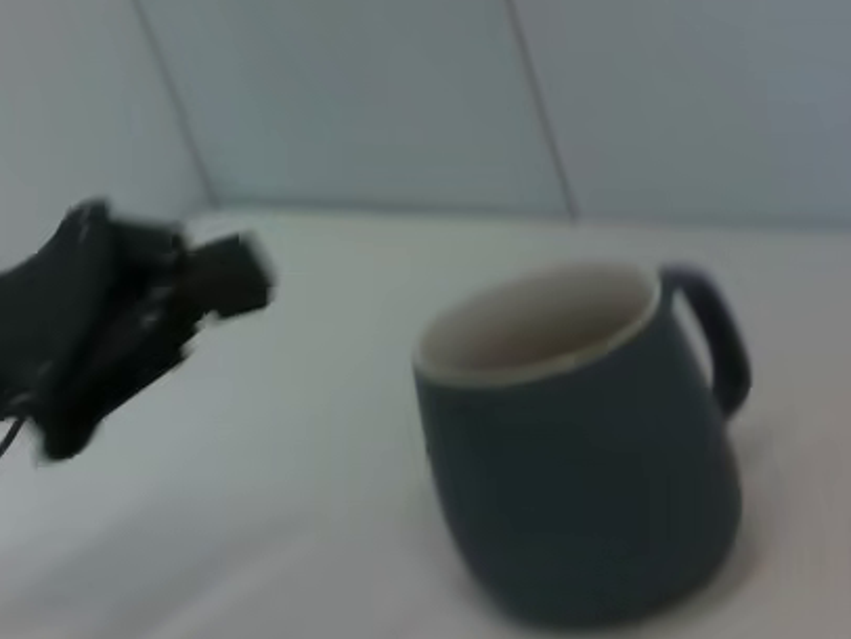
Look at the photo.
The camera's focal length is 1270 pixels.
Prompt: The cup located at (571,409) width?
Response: I'd estimate 9.2 centimeters.

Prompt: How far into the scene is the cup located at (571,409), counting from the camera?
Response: Close to 36.6 centimeters.

